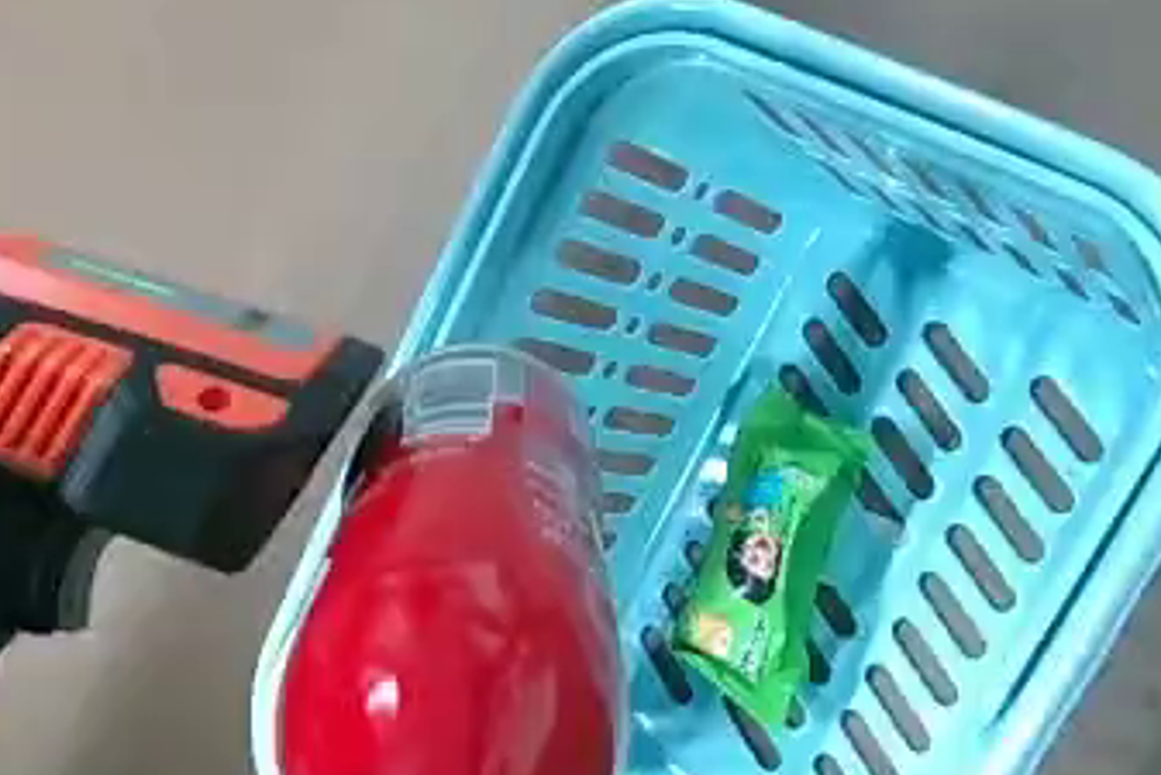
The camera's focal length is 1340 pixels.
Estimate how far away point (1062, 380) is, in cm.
50.1
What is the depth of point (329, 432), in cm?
24.8
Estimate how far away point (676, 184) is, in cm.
48.3
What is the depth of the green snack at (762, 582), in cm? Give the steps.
True size ≈ 11.5 cm
Opposite edges: (727, 689), (818, 418)
Size in pixels = √((818 - 727)² + (689 - 418)²) = 286 px
Distance from the camera = focal length · true size / size in pixels = 1340 · 11.5 / 286 = 53.9 cm
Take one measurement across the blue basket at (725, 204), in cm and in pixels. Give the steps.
True size ≈ 23.2 cm
Opposite edges: (433, 277), (1096, 664)
Size in pixels = √((1096 - 433)² + (664 - 277)²) = 768 px
